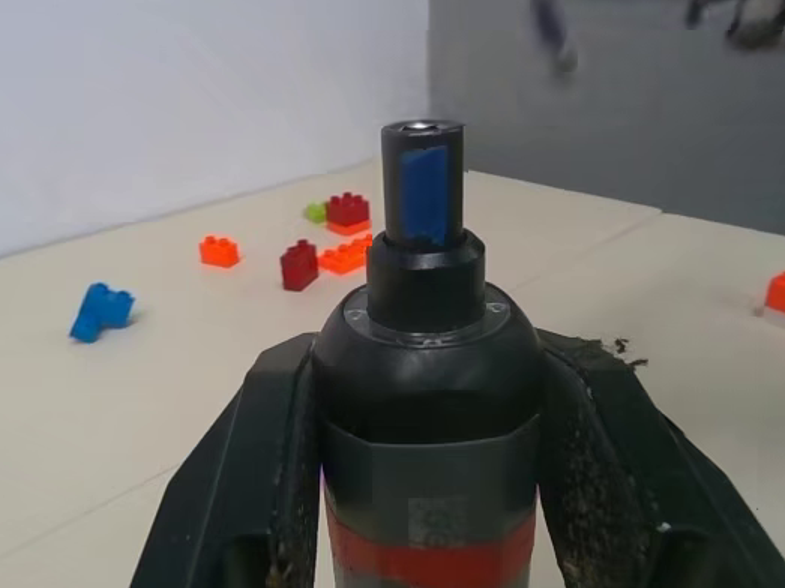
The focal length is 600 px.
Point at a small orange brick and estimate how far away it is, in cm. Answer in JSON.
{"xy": [216, 249], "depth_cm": 53.2}
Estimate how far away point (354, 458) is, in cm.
8.1
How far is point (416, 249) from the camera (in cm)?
7.8
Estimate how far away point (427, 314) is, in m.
0.08
